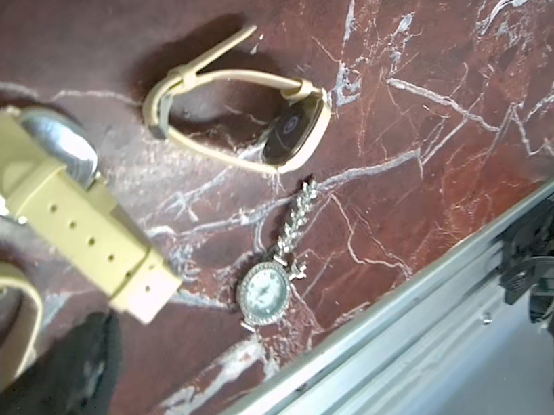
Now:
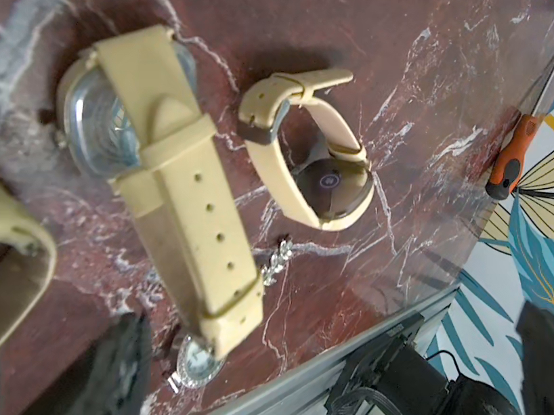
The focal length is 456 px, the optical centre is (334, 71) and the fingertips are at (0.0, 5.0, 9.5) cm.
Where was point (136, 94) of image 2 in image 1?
out of view
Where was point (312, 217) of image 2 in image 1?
[263, 168]
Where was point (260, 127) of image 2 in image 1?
[156, 127]
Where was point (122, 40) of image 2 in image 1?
out of view
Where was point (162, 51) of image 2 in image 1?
[4, 127]
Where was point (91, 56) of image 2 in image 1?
out of view
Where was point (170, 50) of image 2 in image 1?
[13, 122]
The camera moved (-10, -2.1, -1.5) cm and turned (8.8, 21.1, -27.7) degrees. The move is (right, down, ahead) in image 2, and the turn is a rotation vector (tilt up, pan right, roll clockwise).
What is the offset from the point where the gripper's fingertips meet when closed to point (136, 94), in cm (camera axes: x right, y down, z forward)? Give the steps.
In image 1: out of view, so can't triangulate
Estimated depth ≈ 10.0 cm
Right of the camera = (x - centre x) * depth / focal length = (136 - 334) * 10.0 / 456 = -4.3 cm
Down from the camera = (y - centre y) * depth / focal length = (94 - 71) * 10.0 / 456 = 0.5 cm
Offset = (right, down, depth) - fingertips = (-4.3, 0.5, 10.0) - (0.0, 5.0, 9.5) = (-4.3, -4.5, 0.5) cm
Is that point where the fingertips would close? no
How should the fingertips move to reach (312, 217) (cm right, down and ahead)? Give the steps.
In image 1: (263, 168)
Lens distortion: small
Corrected for the turn = (263, 168) rotated by (-8.8, -21.1, 27.7) degrees = (3, 164)
Disparity in x = 3 - 312 = -309 px
Pixels from centre = 3 - 334 = -331 px
Depth = (focal length * move right - pixels from centre * move ahead) / disparity = (456 * (-10) - (-331) * (-1.5)) / (-309) = (-4560 - 496.5) / (-309) = -5056.5 / (-309) = 16.4 cm
Right of the camera ≈ -0.8 cm
Down from the camera ≈ 4.9 cm
Offset = (right, down, depth) - fingertips = (-0.8, 4.9, 16.4) - (0.0, 5.0, 9.5) = (-0.8, -0.1, 6.9) cm
Is that point where the fingertips would close? no
